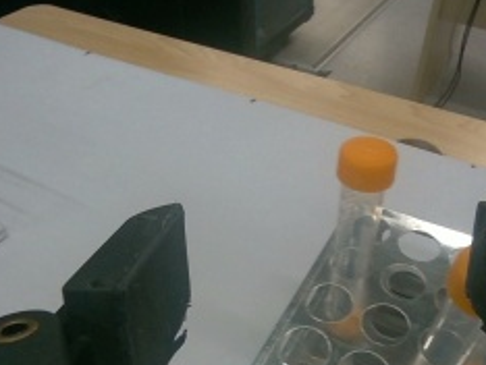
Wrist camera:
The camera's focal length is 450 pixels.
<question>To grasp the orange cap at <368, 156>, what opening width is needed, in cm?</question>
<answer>about 1.9cm</answer>
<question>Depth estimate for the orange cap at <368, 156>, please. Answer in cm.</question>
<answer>about 15.4cm</answer>
